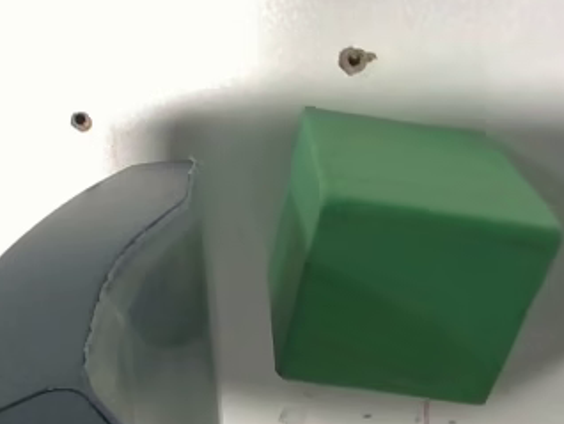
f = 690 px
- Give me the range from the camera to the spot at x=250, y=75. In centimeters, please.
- I'd estimate 14.2 cm.
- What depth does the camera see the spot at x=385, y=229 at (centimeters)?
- The depth is 11.6 cm.
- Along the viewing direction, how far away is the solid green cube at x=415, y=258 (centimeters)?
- 11.8 cm or so.
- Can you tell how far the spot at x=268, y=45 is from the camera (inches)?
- About 5.5 in from the camera.
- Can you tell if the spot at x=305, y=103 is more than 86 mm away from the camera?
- Yes.
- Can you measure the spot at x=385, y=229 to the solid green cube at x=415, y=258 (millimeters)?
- Close to 7 mm.
